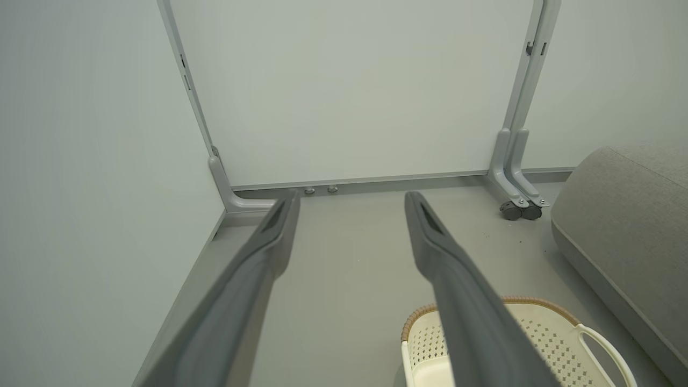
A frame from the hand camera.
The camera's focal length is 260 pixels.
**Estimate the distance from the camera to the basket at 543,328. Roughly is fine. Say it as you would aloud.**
eighteen inches

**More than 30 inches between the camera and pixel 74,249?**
no

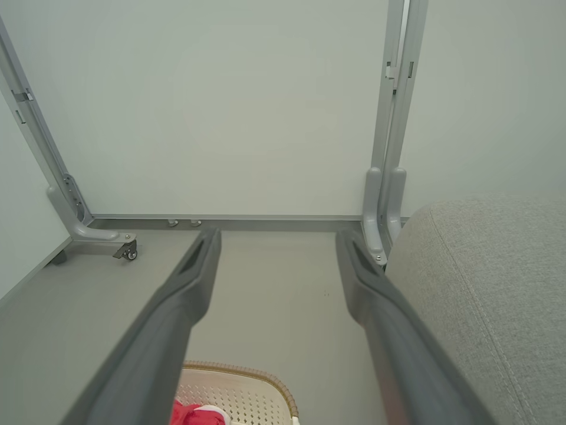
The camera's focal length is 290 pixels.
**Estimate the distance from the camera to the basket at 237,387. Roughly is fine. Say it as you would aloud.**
eighteen inches

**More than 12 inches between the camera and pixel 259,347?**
yes

